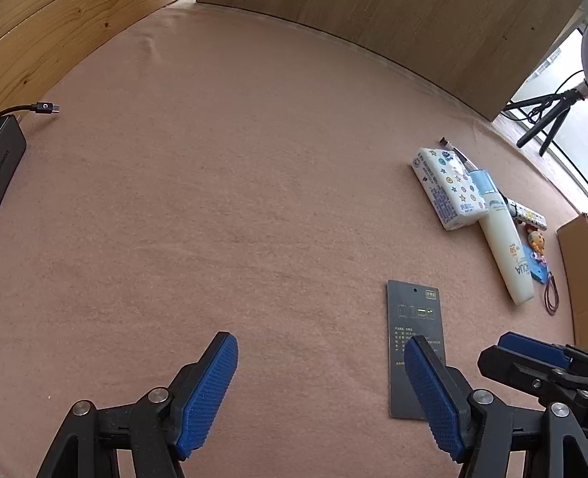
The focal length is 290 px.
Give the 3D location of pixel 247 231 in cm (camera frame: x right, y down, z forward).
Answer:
(-2.8, -0.4, 17.6)

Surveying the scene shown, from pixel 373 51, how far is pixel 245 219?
369mm

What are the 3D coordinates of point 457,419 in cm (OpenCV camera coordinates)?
(4.3, 4.8, 5.7)

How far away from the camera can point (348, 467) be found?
0.126m

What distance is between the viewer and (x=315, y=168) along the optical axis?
0.215m

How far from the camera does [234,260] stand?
16.6 cm

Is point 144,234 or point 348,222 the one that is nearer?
point 144,234

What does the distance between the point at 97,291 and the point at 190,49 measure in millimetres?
260

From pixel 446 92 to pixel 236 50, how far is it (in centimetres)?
34.1

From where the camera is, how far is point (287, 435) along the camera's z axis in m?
0.128

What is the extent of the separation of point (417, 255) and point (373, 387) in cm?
10.6

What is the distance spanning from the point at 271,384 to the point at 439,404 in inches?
3.73

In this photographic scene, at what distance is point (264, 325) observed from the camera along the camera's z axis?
15.4cm

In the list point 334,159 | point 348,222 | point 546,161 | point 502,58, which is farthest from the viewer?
point 546,161

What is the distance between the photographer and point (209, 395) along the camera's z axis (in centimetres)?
8.2

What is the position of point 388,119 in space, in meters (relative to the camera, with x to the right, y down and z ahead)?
(0.098, -0.129, 0.280)

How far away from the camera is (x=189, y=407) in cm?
6.8

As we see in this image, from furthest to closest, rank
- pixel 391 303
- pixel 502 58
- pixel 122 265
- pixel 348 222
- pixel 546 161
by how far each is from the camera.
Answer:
pixel 546 161 > pixel 502 58 > pixel 348 222 > pixel 391 303 > pixel 122 265

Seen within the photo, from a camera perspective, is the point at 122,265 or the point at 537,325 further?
the point at 537,325

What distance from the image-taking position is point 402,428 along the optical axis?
143mm

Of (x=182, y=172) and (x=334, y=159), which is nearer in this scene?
(x=182, y=172)

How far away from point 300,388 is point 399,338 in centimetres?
7.4

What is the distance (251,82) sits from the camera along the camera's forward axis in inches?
9.70
